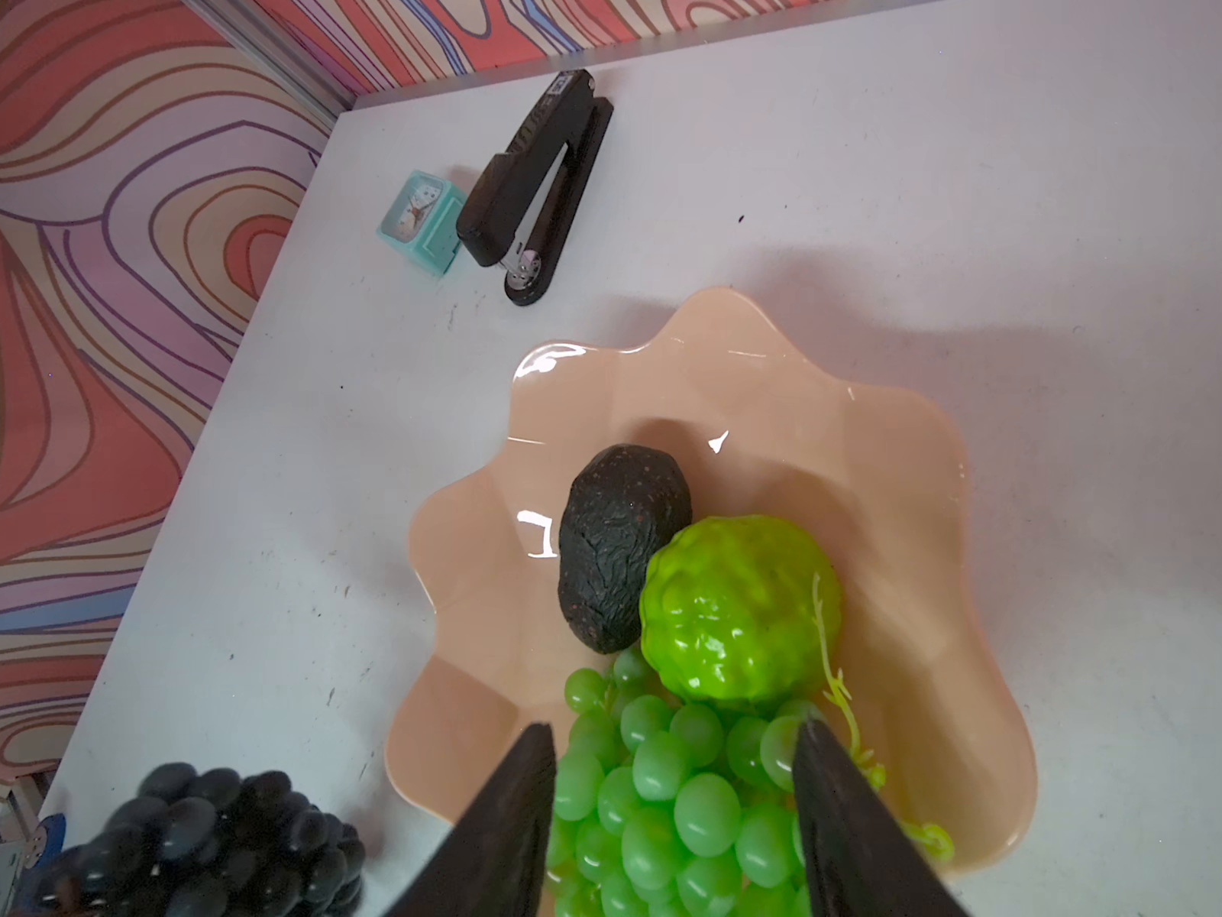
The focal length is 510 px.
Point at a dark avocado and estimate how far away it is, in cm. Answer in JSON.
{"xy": [620, 540], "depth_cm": 20.7}
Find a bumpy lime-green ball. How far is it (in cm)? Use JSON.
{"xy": [731, 613], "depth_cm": 16.4}
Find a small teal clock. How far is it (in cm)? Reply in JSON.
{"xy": [418, 219], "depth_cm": 39.5}
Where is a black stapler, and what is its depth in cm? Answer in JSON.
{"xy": [540, 181], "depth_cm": 33.8}
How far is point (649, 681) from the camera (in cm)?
21.1
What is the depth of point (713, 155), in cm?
32.1
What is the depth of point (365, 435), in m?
0.399
